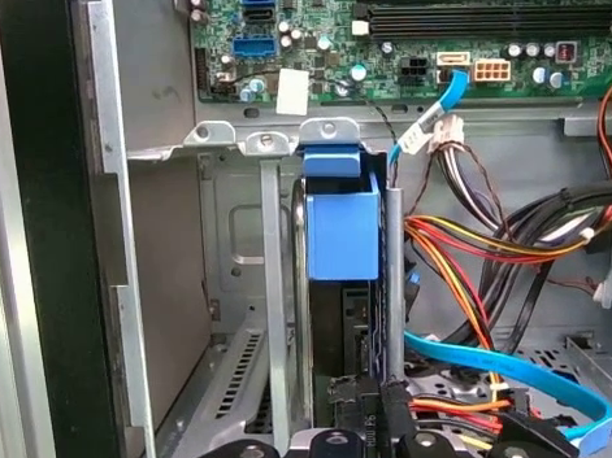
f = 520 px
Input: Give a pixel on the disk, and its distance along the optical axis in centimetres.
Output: (343, 236), 15.3 centimeters
